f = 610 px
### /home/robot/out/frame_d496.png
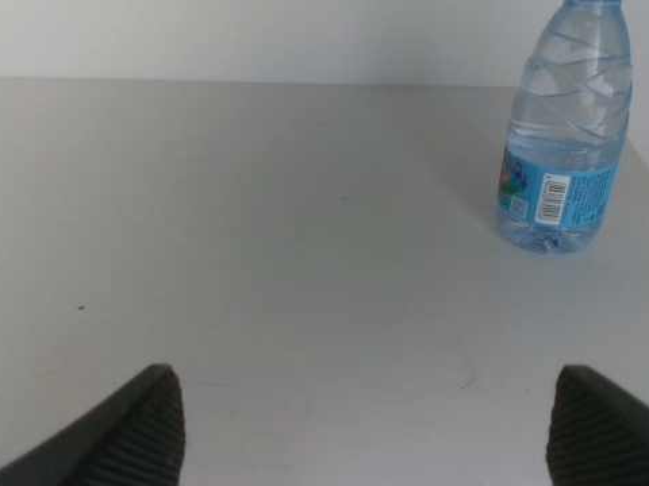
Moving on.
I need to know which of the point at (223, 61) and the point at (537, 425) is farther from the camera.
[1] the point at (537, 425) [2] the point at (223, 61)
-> [2] the point at (223, 61)
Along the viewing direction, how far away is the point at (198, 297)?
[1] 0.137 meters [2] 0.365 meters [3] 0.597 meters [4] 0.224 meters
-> [2] 0.365 meters
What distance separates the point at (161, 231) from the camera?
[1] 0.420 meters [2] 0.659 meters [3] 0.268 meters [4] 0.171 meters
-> [1] 0.420 meters
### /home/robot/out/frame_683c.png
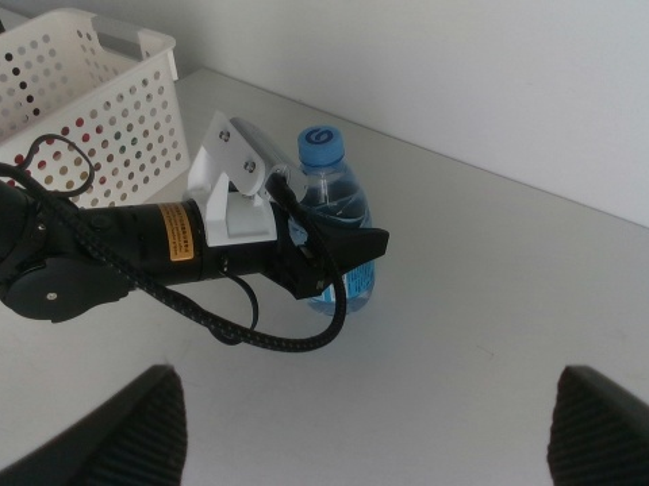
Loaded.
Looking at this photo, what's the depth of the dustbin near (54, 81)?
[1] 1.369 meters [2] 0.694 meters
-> [2] 0.694 meters
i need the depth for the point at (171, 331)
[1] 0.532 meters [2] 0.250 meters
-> [1] 0.532 meters
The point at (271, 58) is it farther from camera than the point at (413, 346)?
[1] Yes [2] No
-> [1] Yes
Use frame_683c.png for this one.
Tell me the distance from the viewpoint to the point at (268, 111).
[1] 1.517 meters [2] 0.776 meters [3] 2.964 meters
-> [2] 0.776 meters
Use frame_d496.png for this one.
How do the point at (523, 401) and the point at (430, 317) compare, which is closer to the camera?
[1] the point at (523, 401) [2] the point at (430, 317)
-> [1] the point at (523, 401)
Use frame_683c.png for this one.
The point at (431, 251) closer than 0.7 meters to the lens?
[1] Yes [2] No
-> [1] Yes
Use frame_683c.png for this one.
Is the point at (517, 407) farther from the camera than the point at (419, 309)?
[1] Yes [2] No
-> [2] No
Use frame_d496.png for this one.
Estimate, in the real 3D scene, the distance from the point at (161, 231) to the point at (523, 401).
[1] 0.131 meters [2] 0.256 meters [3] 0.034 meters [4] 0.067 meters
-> [2] 0.256 meters
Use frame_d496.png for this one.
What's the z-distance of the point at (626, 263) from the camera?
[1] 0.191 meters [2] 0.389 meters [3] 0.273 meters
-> [2] 0.389 meters
